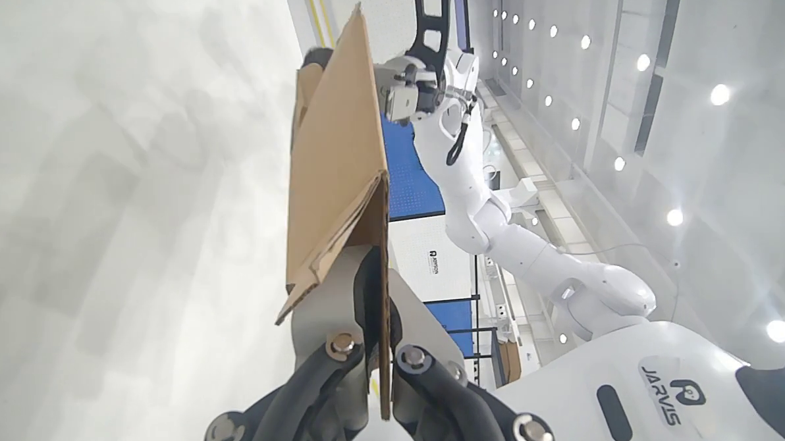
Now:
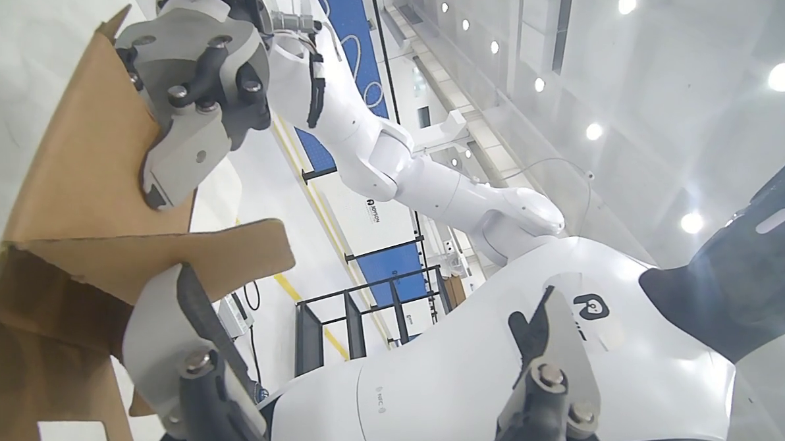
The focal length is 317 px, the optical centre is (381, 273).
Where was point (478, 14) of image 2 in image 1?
[562, 92]
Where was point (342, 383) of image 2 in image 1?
hidden
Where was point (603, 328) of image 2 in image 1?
[698, 415]
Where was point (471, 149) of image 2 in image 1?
[539, 217]
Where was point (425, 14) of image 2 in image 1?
[509, 88]
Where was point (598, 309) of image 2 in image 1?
[695, 396]
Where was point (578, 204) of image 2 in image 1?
[651, 289]
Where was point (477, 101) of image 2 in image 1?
[551, 172]
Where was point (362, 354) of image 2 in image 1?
hidden
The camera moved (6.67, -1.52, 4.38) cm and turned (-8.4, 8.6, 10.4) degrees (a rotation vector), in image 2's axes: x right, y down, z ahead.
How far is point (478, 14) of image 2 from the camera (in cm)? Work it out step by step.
Match in image 1: (562, 92)
Lens distortion: too large to triangulate
Depth by eye: about 527.4 cm
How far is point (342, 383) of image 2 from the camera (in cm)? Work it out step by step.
Match in image 1: hidden, so can't triangulate
Depth by eye: about 50.9 cm
